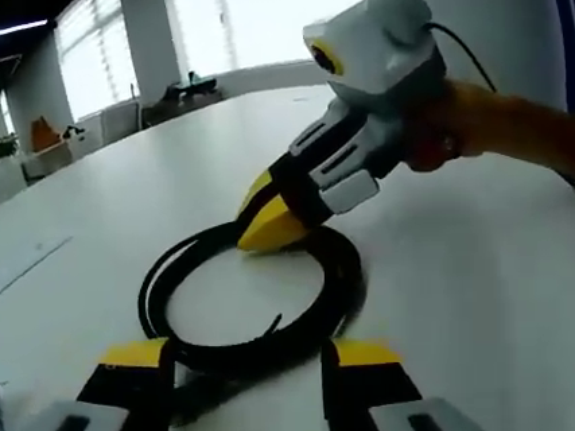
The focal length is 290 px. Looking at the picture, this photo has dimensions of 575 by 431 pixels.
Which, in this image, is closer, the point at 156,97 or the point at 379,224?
the point at 379,224

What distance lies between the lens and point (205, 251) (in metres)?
0.215

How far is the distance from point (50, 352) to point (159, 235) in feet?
0.504

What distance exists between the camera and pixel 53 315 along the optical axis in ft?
0.517

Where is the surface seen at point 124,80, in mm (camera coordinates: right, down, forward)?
(-1954, -1671, 2785)

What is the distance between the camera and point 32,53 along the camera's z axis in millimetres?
3001

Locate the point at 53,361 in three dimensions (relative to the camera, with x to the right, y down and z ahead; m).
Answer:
(-0.149, 0.099, 0.120)

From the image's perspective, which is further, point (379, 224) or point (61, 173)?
point (61, 173)

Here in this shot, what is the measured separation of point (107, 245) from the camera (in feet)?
0.805

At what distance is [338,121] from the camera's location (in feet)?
0.651

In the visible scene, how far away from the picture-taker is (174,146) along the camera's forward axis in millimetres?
604

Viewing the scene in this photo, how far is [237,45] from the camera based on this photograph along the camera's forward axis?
212.0 centimetres

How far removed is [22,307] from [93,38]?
4.146 meters

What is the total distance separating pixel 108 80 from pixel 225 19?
196.8 centimetres

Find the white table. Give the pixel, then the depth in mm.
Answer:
(476, 270), 160 mm

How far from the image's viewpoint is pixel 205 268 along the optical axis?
20.2 cm

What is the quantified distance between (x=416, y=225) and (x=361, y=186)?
8.0 centimetres

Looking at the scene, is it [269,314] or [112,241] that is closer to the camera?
[269,314]

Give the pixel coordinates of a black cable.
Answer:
(155, 278)
